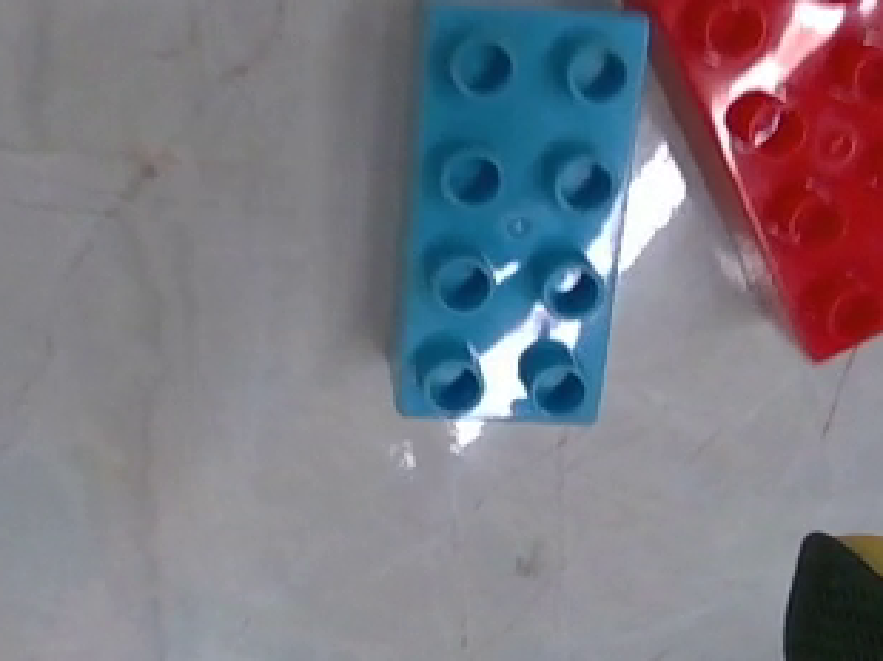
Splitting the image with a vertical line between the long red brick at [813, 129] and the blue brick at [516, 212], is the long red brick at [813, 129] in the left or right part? right
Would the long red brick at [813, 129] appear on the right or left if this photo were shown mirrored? left
